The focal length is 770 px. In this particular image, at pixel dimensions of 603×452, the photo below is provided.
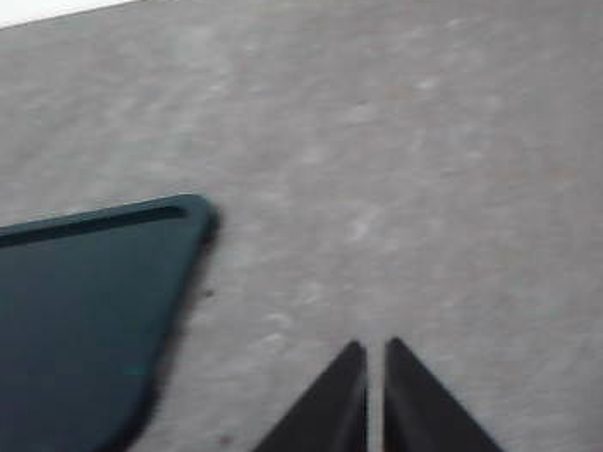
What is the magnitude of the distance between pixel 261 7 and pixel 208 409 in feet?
1.392

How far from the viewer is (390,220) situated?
35.4 centimetres

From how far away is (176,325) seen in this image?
0.339m

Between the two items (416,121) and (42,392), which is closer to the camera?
(42,392)

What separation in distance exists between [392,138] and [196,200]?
0.108 m

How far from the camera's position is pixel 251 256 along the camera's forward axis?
0.363 meters

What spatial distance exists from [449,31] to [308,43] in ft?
0.347

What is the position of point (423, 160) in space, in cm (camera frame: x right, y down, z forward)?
(6.2, -3.3, 38.6)

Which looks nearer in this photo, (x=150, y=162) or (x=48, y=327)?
(x=48, y=327)

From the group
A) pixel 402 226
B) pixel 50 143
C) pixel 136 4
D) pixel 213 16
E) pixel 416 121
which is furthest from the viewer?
pixel 136 4

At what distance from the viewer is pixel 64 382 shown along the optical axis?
32.5cm

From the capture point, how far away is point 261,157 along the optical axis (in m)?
0.437

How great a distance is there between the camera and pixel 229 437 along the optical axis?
0.281 m

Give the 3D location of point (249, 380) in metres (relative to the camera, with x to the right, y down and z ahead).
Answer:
(-0.019, 0.058, 0.300)

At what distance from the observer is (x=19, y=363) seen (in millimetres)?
344

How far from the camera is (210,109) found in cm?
50.7

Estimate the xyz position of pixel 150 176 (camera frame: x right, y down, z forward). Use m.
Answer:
(-0.086, -0.029, 0.454)

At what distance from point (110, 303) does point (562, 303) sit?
19.7 centimetres

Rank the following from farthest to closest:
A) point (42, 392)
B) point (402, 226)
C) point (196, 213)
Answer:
1. point (196, 213)
2. point (402, 226)
3. point (42, 392)

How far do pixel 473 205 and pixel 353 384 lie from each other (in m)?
0.252

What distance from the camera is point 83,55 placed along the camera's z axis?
659 mm

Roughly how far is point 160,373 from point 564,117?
0.229m

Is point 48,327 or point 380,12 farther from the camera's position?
point 380,12
